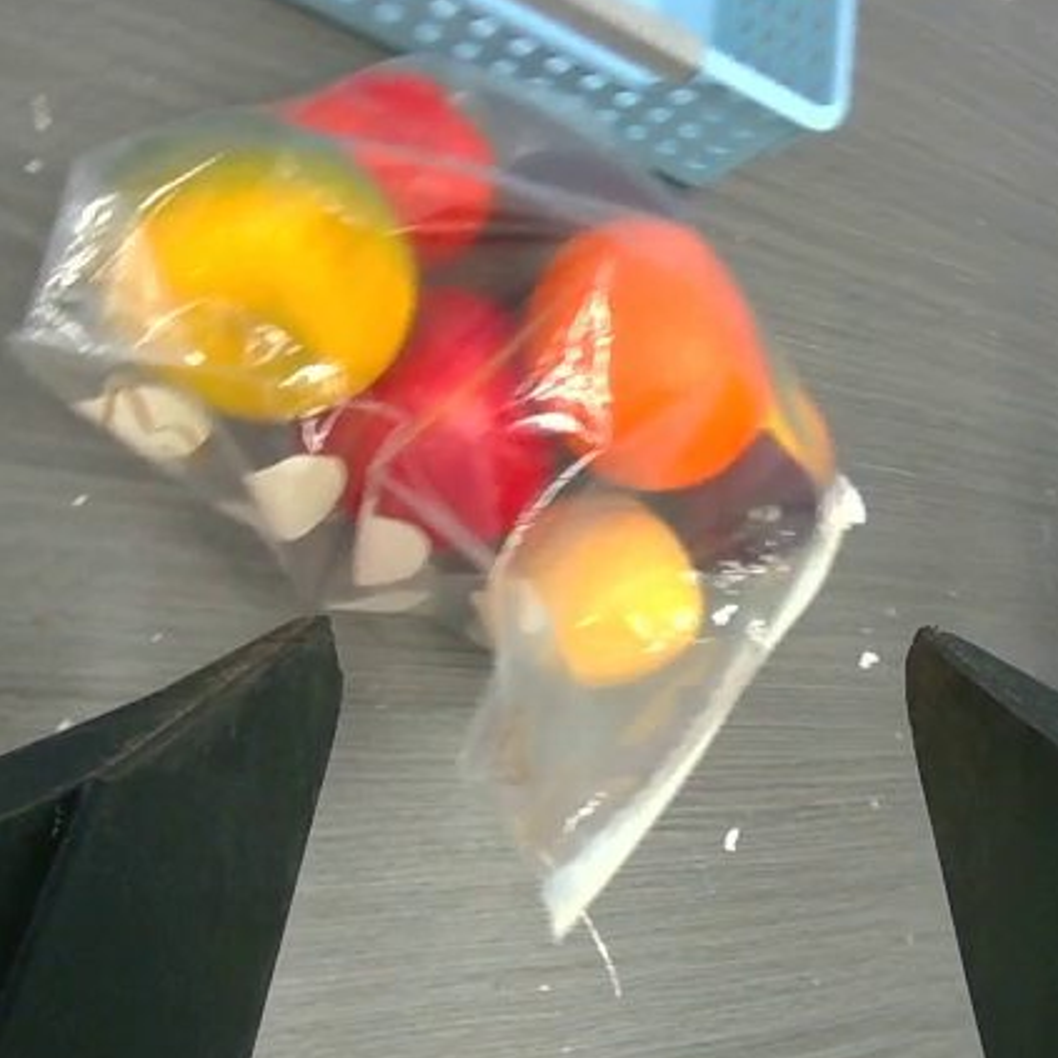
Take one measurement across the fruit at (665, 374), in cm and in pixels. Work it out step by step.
Real span ~ 7.3 cm
Opposite edges: (560, 253), (737, 457)
Span in pixels = sqrt((737 - 560)**2 + (457 - 253)**2) = 270 px
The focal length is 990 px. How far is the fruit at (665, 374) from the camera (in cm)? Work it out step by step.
Depth = focal length * real span / span in pixels = 990 * 7.3 / 270 = 26.8 cm
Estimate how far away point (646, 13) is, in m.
0.313
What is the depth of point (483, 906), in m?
0.329
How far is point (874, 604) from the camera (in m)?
0.446
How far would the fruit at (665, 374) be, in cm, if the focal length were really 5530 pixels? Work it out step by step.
Depth = focal length * real span / span in pixels = 5530 * 7.3 / 270 = 149.5 cm
